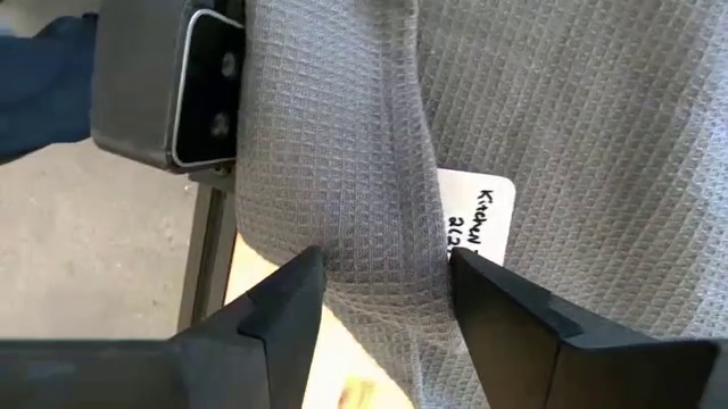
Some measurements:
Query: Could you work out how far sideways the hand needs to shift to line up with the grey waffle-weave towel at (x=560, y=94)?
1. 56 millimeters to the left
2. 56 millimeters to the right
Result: 2
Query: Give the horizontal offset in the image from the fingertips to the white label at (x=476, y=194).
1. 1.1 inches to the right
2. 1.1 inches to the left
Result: 1
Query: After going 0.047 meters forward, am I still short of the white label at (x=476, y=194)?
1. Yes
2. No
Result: 2
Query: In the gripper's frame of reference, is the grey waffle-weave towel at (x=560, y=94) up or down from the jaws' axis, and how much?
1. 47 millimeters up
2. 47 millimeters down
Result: 1
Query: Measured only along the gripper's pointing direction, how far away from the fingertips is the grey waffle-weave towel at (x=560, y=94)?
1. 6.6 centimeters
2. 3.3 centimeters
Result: 2
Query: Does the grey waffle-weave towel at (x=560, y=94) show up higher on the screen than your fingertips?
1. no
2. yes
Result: 2
